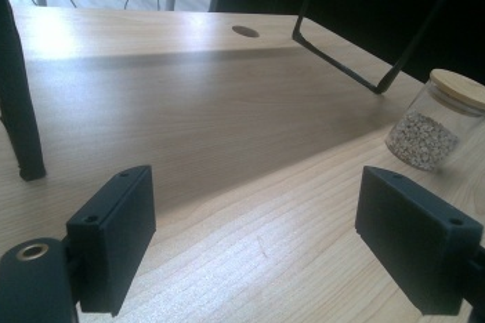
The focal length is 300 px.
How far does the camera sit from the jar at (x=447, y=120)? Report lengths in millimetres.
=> Around 283 mm.
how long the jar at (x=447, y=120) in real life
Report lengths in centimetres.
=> It comes to about 9.9 cm.
